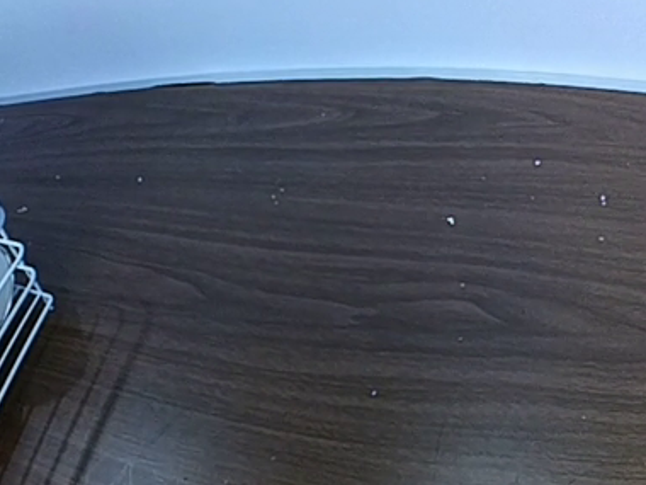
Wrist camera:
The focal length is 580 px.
the point at (619, 285) distance from lens: 337 mm
the point at (152, 201)–the point at (169, 271) distance: 84 mm
the point at (595, 433) distance to camera: 286 mm
range to the point at (169, 271): 431 mm
Euclidean distance the point at (619, 285) to the point at (383, 400): 169 mm
the point at (152, 201)/the point at (561, 388) closer to camera: the point at (561, 388)
measured depth of the point at (11, 16): 596 mm
the point at (383, 400) depth from viewpoint: 331 mm
